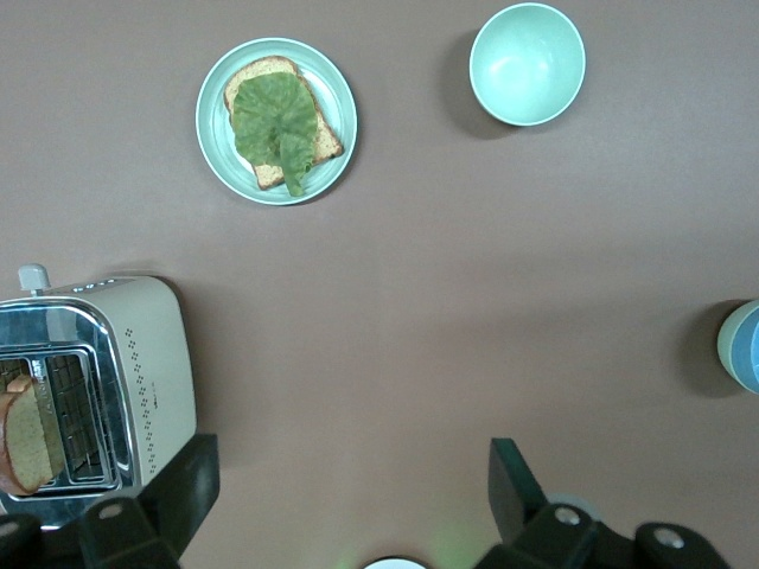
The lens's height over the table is sixty-two centimetres.
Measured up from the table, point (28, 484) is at twenty centimetres.
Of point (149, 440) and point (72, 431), point (149, 440) is lower.
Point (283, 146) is four centimetres above the table.
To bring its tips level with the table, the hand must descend forty-seven centimetres.
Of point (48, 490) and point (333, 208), point (48, 490) is higher.
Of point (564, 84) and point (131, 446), point (131, 446) is higher.
